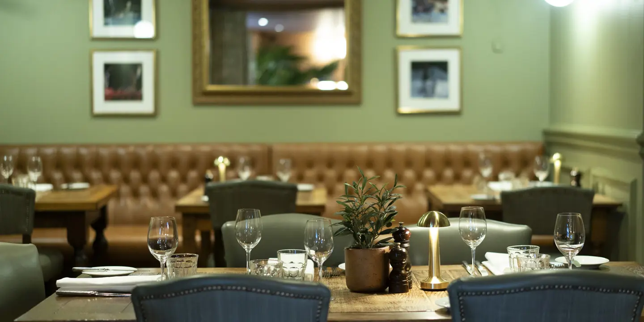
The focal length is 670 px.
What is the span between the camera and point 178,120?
6.03m

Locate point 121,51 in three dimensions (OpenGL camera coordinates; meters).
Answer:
(-1.77, 0.97, -5.96)

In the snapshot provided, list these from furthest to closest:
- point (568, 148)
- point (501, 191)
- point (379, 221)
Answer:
point (568, 148) > point (501, 191) > point (379, 221)

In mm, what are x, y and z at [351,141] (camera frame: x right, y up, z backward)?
(265, 172, -6086)

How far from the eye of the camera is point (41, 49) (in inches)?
234

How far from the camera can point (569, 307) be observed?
57.7 inches

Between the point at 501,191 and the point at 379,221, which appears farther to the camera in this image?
the point at 501,191

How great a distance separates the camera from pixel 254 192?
3.85 metres

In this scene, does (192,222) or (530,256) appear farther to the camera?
(192,222)

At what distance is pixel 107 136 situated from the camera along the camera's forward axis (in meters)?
6.03

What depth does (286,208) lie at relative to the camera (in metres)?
3.85

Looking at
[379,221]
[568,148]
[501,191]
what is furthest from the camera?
[568,148]

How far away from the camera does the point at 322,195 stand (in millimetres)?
4586

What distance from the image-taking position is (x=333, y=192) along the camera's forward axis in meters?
5.95

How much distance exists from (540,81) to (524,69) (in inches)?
7.0

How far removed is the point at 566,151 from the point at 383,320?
4194 millimetres

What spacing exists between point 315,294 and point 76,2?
17.2 ft

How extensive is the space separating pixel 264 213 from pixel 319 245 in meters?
1.83

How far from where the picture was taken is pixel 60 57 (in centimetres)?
595

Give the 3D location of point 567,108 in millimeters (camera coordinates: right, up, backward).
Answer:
(2016, 432, -5535)

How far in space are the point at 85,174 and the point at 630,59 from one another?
14.4ft

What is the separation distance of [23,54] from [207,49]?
162 cm

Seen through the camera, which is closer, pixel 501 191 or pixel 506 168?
pixel 501 191
